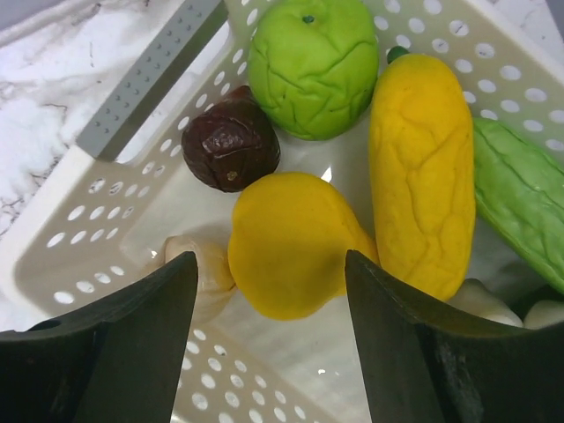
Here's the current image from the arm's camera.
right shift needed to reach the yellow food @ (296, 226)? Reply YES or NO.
YES
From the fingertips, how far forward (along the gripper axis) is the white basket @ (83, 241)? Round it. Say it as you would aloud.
two centimetres
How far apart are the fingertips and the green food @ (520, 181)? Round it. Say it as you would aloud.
twelve centimetres
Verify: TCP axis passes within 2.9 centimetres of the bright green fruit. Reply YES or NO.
NO
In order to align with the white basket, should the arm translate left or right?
left
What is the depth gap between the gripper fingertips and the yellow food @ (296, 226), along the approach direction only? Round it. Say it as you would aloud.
two centimetres
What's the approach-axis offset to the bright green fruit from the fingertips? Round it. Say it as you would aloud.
seven centimetres
